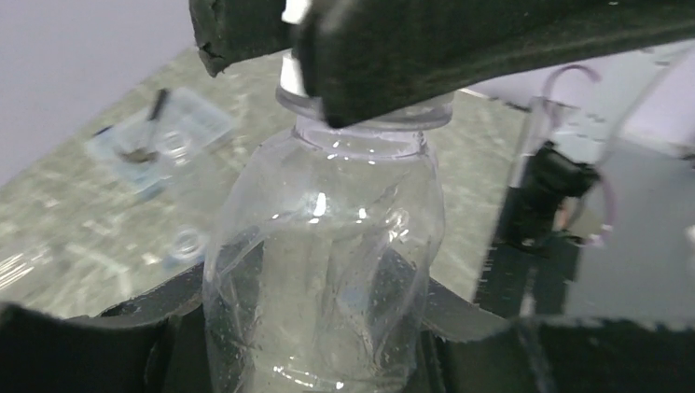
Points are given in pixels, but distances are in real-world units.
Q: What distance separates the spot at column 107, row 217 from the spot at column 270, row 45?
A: about 0.616 metres
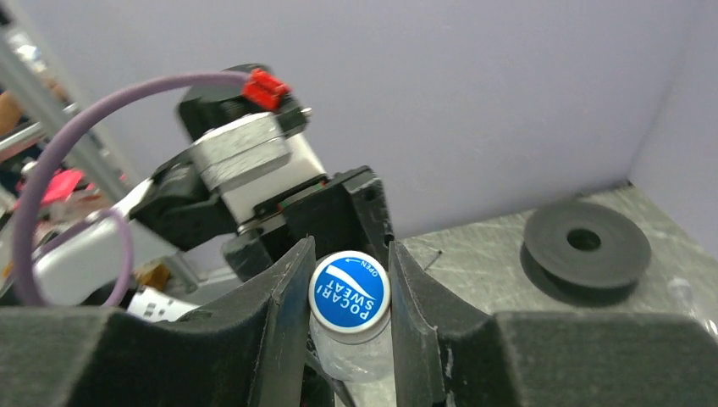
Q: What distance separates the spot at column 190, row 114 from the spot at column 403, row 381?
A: about 0.230 metres
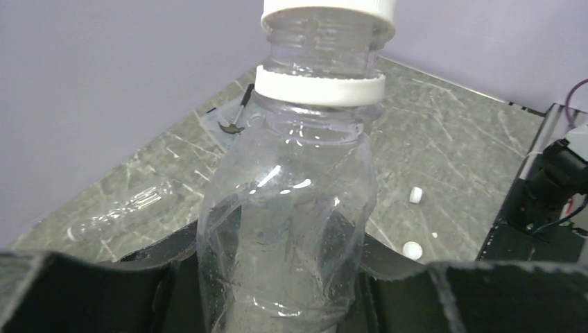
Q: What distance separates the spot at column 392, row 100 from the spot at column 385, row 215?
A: about 0.334 metres
